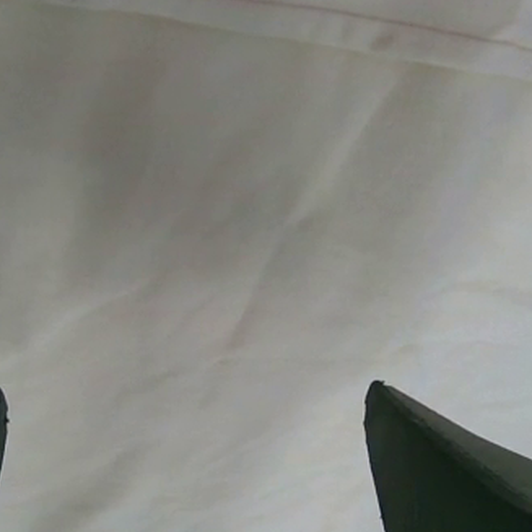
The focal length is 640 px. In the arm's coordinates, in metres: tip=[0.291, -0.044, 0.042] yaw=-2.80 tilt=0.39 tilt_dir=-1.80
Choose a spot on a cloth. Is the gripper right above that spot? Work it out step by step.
Cloth: pixel (171, 186)
Going straight down, the gripper lands at: (158, 330)
Error right in the picture: about 0.004 m
Error up in the picture: about 0.042 m
Picture right, in the arm's axes = (cos(yaw), sin(yaw)) = (cos(-2.80), sin(-2.80)) = (-0.942, -0.335)
Picture up, in the arm's axes = (-sin(yaw), cos(yaw)) = (0.335, -0.942)
Move = error right * picture right + error up * picture up = 0.004 * (-0.942, -0.335) + 0.042 * (0.335, -0.942) = (0.010, -0.041) m
New position = tip + move = (0.291, -0.044) + (0.010, -0.041) = (0.301, -0.085) m
Length of the move = sqrt(0.010^2 + (-0.041)^2) = 0.042 m
Lined up (within 0.02 m)? 0.042 >= 0.02, so no
